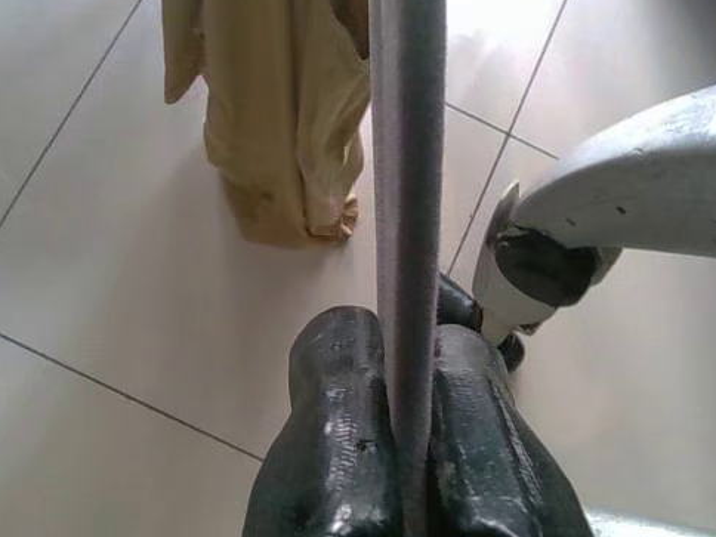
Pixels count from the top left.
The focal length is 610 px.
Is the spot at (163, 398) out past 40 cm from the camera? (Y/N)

Y

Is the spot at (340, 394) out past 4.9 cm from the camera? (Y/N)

Y

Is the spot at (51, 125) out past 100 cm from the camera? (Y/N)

N

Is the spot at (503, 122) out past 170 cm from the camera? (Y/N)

N

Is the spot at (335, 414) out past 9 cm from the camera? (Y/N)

N

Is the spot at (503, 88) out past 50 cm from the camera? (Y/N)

Y

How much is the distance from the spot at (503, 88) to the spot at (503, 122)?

5.6 cm

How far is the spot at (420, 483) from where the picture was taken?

6.5 cm

